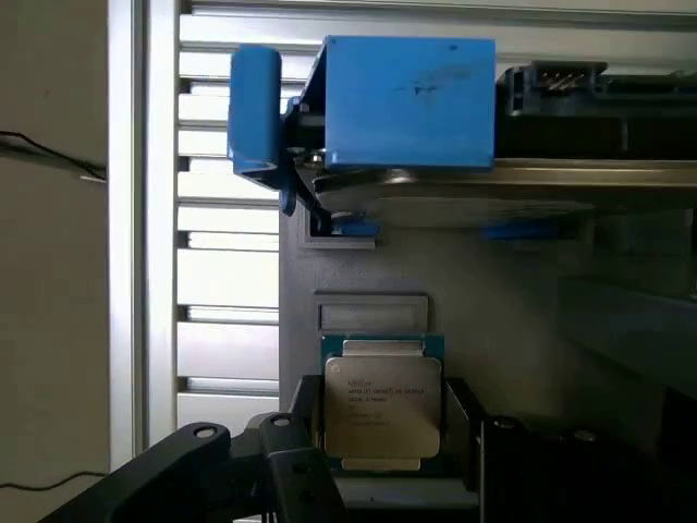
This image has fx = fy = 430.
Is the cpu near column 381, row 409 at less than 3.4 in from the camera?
no
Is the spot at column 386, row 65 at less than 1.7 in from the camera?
no
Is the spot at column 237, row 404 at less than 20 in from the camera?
yes
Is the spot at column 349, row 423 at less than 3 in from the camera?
no
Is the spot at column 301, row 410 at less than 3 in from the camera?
no
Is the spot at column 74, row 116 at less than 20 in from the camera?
no
